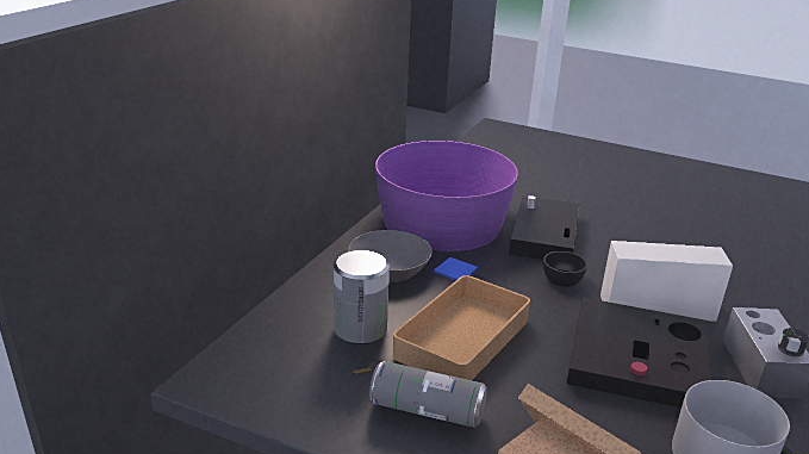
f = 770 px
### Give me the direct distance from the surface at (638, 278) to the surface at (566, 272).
12 centimetres

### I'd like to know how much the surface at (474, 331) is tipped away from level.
0 deg

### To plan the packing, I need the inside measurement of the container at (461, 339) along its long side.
19 centimetres

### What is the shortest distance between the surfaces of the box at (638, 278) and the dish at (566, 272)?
4 centimetres

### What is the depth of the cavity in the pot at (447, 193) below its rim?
11 centimetres

